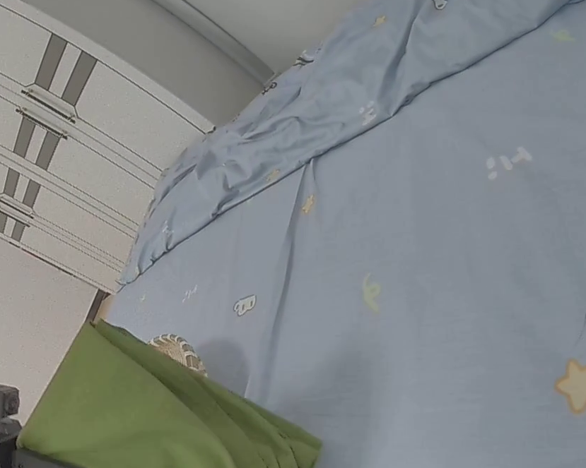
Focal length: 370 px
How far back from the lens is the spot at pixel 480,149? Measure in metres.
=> 0.43 m
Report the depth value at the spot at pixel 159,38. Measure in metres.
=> 1.34 m
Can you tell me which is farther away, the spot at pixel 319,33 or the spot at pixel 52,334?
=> The spot at pixel 52,334
